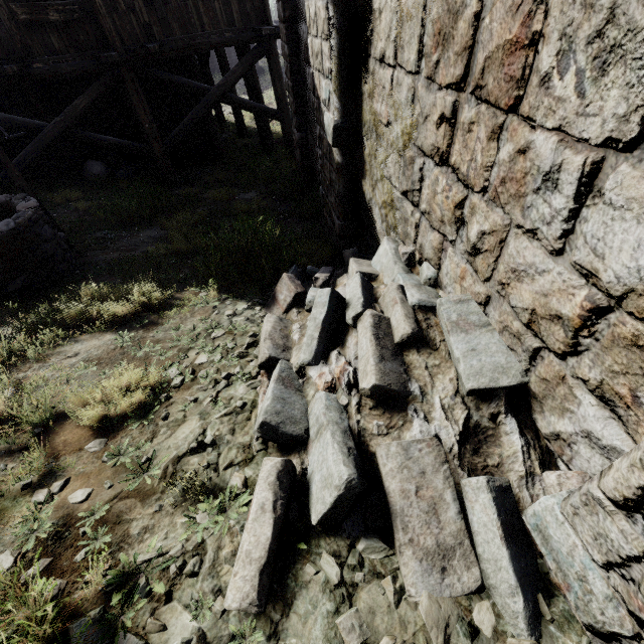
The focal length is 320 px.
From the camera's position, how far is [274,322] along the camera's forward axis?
10.7 ft

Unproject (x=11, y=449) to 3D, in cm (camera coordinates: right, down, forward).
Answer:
(-227, 93, 235)

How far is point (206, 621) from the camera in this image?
58.4 inches

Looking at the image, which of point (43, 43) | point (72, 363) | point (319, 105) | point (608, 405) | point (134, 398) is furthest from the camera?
point (43, 43)

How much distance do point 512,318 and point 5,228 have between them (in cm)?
578

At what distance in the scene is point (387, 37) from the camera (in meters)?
2.77

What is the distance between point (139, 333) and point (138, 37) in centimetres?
945

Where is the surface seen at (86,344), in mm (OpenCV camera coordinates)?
(-2553, 245, 3484)

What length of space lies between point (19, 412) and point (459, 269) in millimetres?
3502

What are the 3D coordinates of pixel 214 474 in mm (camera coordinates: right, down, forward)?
(-709, 1009, 2131)

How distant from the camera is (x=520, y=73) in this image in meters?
1.54

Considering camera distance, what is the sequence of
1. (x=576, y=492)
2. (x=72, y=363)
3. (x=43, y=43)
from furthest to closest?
(x=43, y=43), (x=72, y=363), (x=576, y=492)

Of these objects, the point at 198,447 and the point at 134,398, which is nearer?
the point at 198,447

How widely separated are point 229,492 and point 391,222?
2908 millimetres

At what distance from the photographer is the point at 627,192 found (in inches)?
46.9

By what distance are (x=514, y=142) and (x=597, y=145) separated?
47cm

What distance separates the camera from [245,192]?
32.5ft

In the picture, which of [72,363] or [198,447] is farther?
[72,363]

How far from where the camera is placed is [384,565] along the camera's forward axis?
1.66 m

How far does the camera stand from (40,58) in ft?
25.2

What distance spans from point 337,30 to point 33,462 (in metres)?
4.60

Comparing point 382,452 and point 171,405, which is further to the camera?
point 171,405

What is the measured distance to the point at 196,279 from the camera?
4.87m
